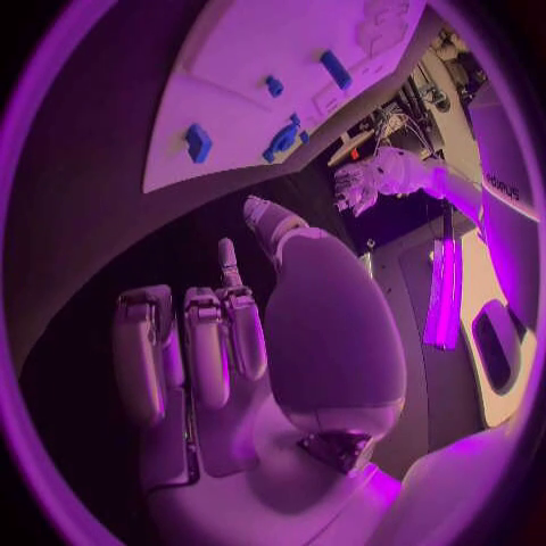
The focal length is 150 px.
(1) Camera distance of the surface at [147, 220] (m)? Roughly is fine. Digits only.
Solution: 0.17
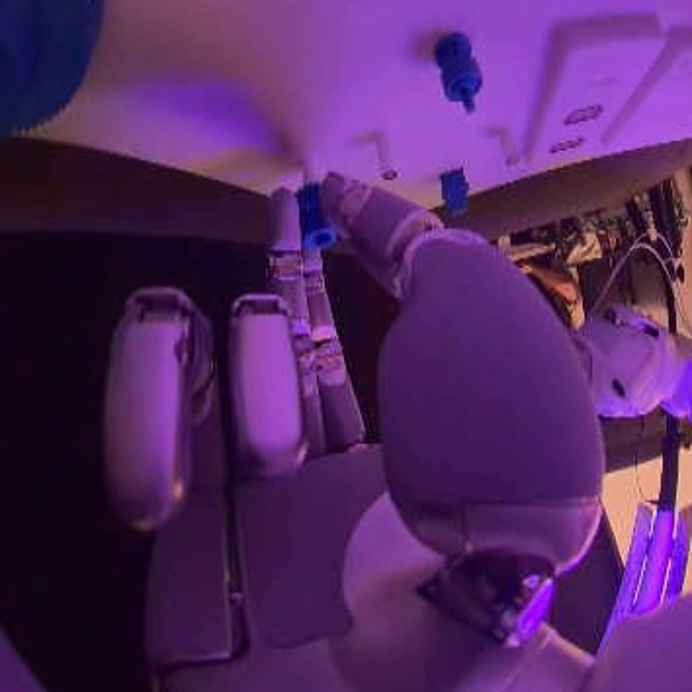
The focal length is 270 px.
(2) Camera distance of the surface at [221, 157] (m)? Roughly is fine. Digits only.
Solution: 0.10
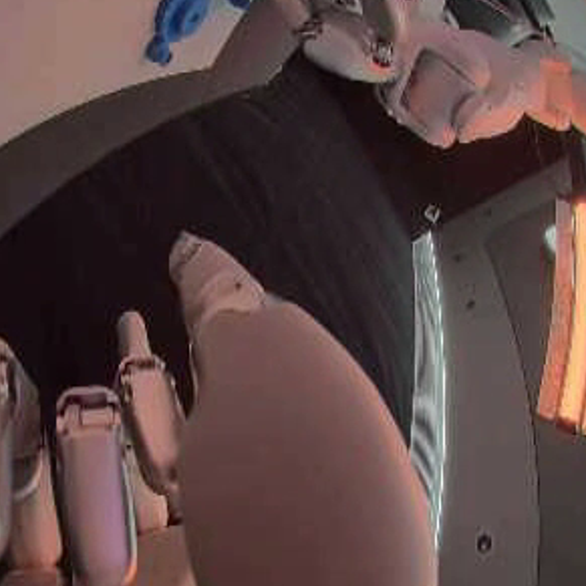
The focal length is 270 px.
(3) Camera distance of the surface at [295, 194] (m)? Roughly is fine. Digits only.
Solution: 1.26
